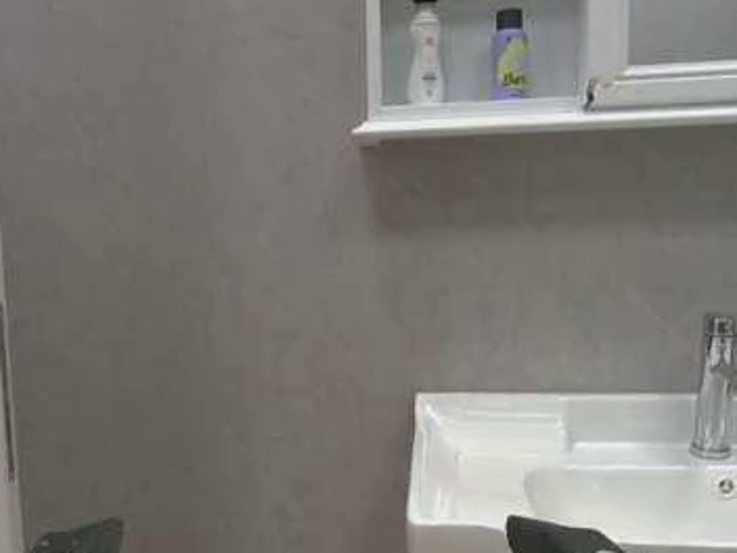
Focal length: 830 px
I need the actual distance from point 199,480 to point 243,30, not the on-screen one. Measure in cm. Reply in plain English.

The distance separating point 199,480 and point 243,30 is roughly 68.6 centimeters.

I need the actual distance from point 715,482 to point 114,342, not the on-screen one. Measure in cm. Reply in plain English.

The distance separating point 715,482 and point 114,342 is roughly 87.1 centimeters.

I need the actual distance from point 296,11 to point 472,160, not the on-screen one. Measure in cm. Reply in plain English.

The distance separating point 296,11 and point 472,160 is roughly 33.1 centimeters.

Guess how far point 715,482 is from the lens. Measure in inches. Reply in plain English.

In camera coordinates, point 715,482 has a depth of 42.6 inches.

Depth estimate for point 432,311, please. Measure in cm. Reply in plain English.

Point 432,311 lies at roughly 121.7 centimeters from the camera.

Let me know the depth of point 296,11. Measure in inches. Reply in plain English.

From where the picture was taken, point 296,11 is about 47.5 inches away.

